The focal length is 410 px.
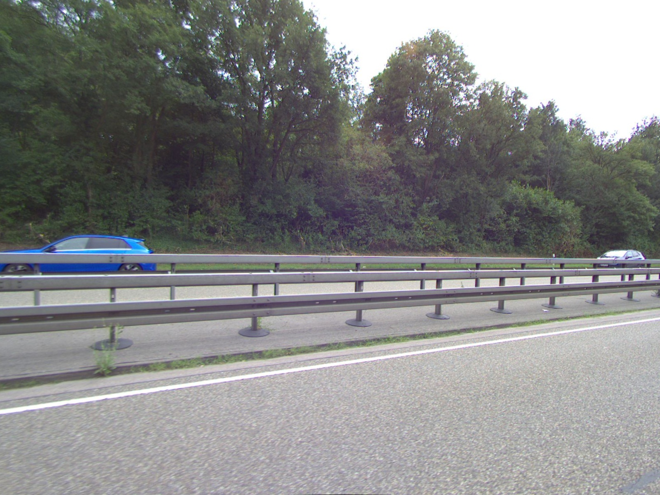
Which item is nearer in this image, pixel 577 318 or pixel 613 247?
pixel 577 318

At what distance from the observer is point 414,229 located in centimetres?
3098

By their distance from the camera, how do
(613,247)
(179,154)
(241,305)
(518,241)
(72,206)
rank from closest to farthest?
(241,305)
(72,206)
(179,154)
(518,241)
(613,247)

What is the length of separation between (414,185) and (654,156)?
132 ft

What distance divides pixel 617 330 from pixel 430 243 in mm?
25020

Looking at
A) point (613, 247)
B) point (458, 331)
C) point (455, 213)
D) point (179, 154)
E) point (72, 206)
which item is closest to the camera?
point (458, 331)

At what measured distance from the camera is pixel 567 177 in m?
44.8

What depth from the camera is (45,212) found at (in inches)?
787

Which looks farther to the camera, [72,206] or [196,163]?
[196,163]

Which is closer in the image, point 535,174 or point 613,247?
point 535,174

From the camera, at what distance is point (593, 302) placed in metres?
10.8

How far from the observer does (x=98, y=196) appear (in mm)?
21556

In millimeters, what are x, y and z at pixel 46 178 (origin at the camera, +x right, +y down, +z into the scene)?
(-13502, -3160, 19983)

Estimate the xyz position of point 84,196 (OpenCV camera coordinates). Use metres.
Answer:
(-12.22, -2.45, 20.74)

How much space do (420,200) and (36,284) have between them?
92.3ft

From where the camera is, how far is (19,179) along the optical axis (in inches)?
776

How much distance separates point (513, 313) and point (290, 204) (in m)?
18.8

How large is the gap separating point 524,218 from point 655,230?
32583 mm

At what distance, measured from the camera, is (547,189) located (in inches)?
1452

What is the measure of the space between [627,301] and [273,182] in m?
20.9

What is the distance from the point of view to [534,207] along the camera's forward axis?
37.1m

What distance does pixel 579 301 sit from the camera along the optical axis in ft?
35.8

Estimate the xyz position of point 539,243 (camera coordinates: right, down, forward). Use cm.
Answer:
(2007, -37, 3818)
